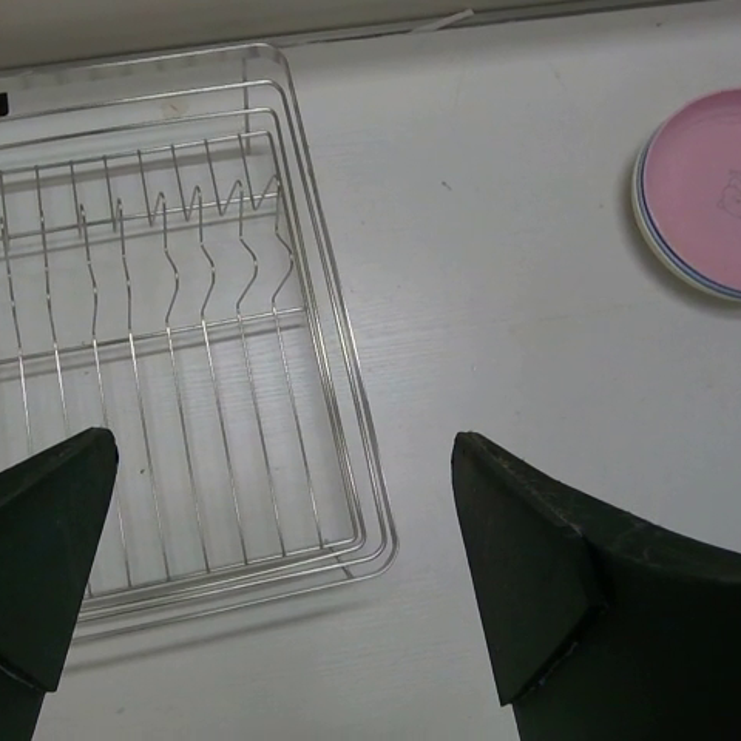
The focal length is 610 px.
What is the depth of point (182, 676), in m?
0.467
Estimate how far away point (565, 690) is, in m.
0.084
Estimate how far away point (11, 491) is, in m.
0.102
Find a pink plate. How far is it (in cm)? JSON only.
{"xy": [726, 162], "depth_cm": 58.6}
